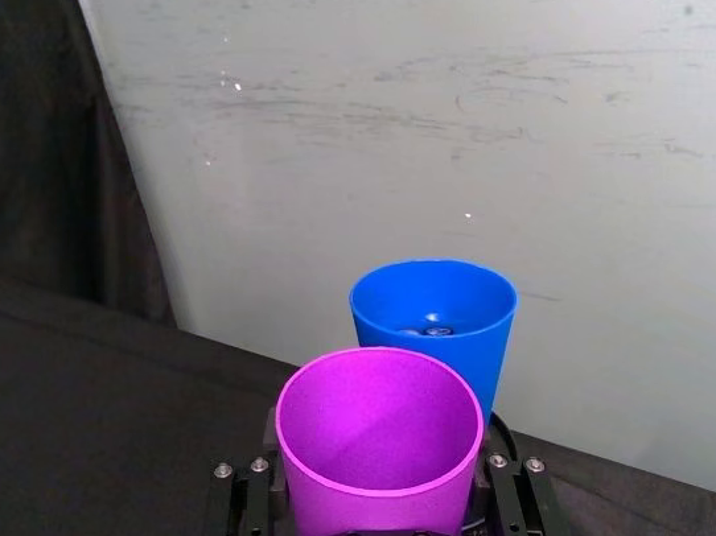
The spot at (418, 321) is at a depth of 235 mm.
Comparing the spot at (370, 27) and the spot at (535, 1), the smaller distance from the camera belongs to the spot at (535, 1).
The distance separating the spot at (379, 388) and the spot at (616, 120) is roughly 436 mm.
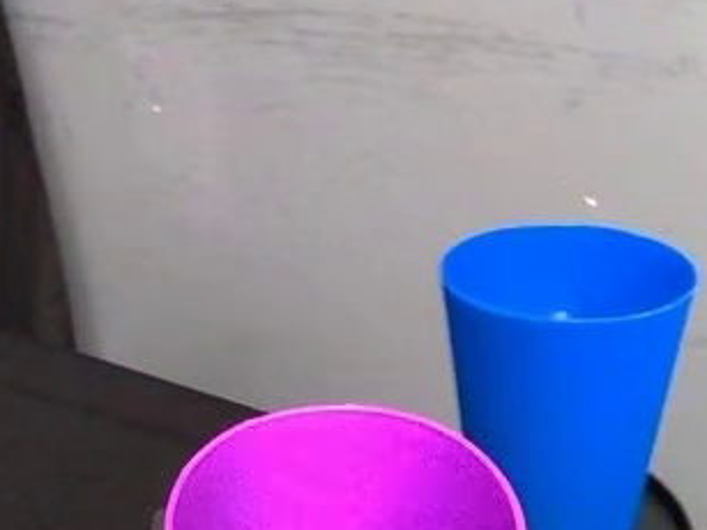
The spot at (528, 358) is at a depth of 216 mm.
Comparing the spot at (399, 390) and the spot at (692, 134), the smaller distance from the camera belongs to the spot at (692, 134).
The distance separating the spot at (291, 441) and the spot at (528, 358) is roughly 80 mm.
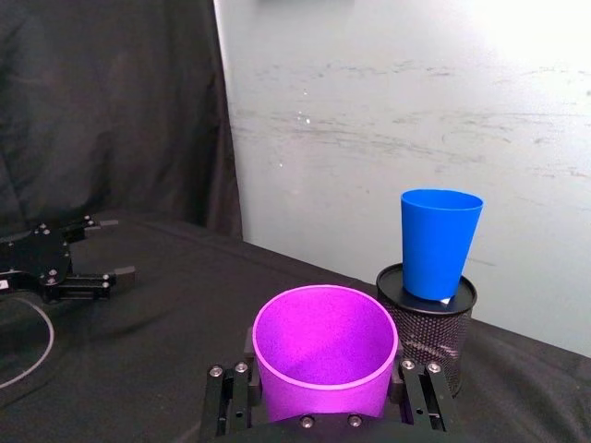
The spot at (183, 238) is at a depth of 660 mm.
Comparing the purple cup at pixel (323, 354) and the spot at (243, 422), the smaller distance from the camera belongs to the spot at (243, 422).
The distance separating the purple cup at pixel (323, 354) and the spot at (183, 238) is roughly 541 mm.
